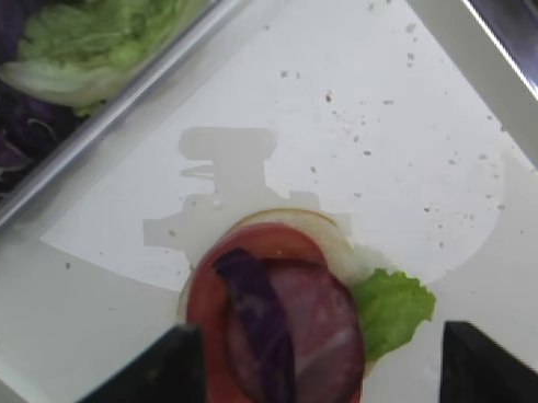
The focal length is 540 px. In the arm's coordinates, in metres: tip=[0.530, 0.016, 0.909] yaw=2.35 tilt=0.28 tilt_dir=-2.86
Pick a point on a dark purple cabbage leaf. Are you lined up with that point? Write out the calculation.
Dark purple cabbage leaf: at (15, 128)
Where the gripper would land: (291, 283)
Gap right in the image: about -0.099 m
Gap up in the image: about 0.058 m
Image right, in the arm's axes = (cos(yaw), sin(yaw)) = (cos(2.35), sin(2.35)) = (-0.703, 0.711)
Image up, in the arm's axes = (-sin(yaw), cos(yaw)) = (-0.711, -0.703)
Move = gap right * image right + gap up * image up = -0.099 * (-0.703, 0.711) + 0.058 * (-0.711, -0.703) = (0.028, -0.111) m
Target = tip + move = (0.530, 0.016) + (0.028, -0.111) = (0.558, -0.095) m
Distance to move = sqrt(0.028^2 + (-0.111)^2) = 0.114 m
Lined up (within 0.02 m)? 0.114 >= 0.02, so no
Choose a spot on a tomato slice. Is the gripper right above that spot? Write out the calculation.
Tomato slice: at (271, 240)
Where the gripper would land: (291, 283)
Gap right in the image: about -0.007 m
Gap up in the image: about 0.016 m
Image right, in the arm's axes = (cos(yaw), sin(yaw)) = (cos(2.35), sin(2.35)) = (-0.703, 0.711)
Image up, in the arm's axes = (-sin(yaw), cos(yaw)) = (-0.711, -0.703)
Move = gap right * image right + gap up * image up = -0.007 * (-0.703, 0.711) + 0.016 * (-0.711, -0.703) = (-0.006, -0.016) m
Target = tip + move = (0.530, 0.016) + (-0.006, -0.016) = (0.524, 0.000) m
Distance to move = sqrt((-0.006)^2 + (-0.016)^2) = 0.017 m
Lined up (within 0.02 m)? 0.017 < 0.02, so yes
